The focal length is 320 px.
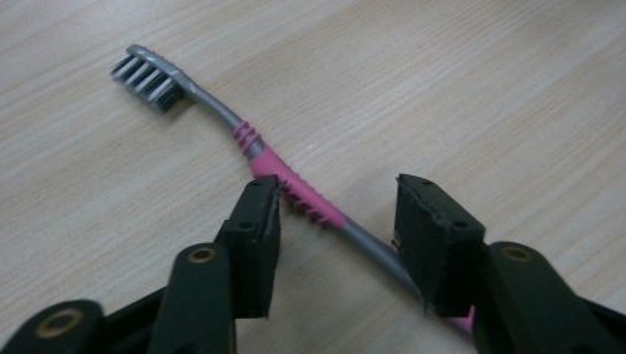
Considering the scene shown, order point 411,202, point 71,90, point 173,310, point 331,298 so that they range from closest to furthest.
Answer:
point 173,310
point 411,202
point 331,298
point 71,90

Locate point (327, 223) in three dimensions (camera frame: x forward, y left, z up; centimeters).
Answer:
(11.2, -0.5, -1.6)

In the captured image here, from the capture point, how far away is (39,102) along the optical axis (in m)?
0.124

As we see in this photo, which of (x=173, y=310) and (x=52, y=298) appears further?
(x=52, y=298)

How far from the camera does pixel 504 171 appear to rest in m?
0.121

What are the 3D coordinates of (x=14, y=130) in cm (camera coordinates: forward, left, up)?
(12.0, 11.3, 1.8)

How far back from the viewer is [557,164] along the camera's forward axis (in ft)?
0.401

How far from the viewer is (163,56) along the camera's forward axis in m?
0.132

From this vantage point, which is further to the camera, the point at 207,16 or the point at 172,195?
the point at 207,16

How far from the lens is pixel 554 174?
12.1 centimetres

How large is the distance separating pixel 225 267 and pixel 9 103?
12.7 centimetres

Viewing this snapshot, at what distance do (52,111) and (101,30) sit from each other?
40 mm

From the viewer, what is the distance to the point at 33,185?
0.114 metres

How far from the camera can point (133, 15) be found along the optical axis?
0.138 m

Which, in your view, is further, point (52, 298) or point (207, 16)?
point (207, 16)

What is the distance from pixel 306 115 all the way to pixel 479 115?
6.9 centimetres

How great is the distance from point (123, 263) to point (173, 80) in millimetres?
69

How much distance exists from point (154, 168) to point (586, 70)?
0.181 meters

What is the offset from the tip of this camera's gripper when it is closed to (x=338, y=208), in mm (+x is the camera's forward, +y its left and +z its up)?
(1, 0, -4)

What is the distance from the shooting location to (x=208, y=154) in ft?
0.392

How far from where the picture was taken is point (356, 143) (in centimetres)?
12.2

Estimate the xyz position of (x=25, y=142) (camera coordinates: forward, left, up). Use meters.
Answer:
(0.119, 0.108, 0.013)

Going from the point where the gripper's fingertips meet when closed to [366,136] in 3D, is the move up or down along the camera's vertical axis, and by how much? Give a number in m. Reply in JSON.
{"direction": "up", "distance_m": 0.023}

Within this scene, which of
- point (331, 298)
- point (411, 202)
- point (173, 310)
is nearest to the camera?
point (173, 310)

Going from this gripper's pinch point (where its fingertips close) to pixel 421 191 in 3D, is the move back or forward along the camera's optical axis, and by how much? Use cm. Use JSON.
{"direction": "back", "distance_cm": 2.9}

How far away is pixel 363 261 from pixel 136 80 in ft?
0.361

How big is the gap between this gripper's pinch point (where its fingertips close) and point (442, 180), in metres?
0.039
